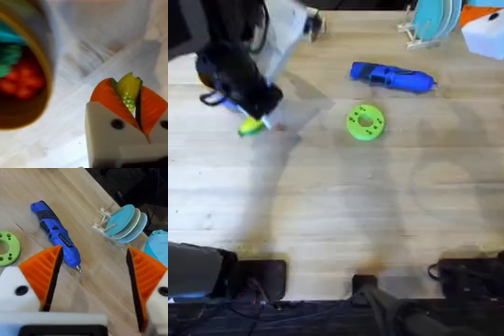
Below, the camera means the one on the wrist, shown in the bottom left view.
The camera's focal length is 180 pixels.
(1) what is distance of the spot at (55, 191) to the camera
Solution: approximately 56.2 cm
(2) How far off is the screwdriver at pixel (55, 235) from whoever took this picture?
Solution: approximately 47.7 cm
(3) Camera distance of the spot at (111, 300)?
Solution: approximately 54.0 cm
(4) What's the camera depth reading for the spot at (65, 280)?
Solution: approximately 49.9 cm
